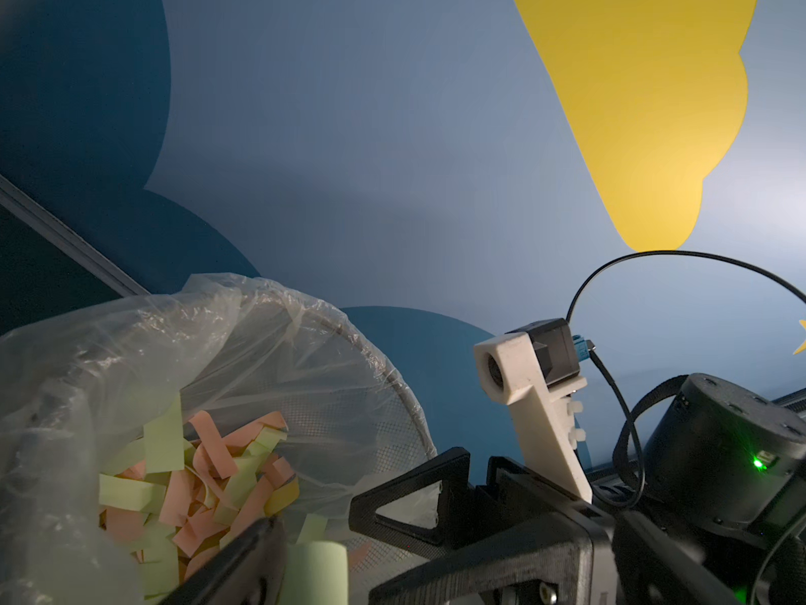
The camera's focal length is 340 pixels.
> Along the gripper's forward direction, how far do the fingertips have left to the pink sticky note @ (x=203, y=424)? Round it.
16 cm.
> Tell me the sideways offset of the pink sticky note @ (x=203, y=424) relative to the end effector. Round it.
22 cm to the left.
> What distance along the pointing axis separates the jaws from the pale green sticky note @ (x=125, y=494)? Round it.
10 cm.
> Checking alignment with the pale green sticky note @ (x=125, y=494): does the arm go left or right?
Left.
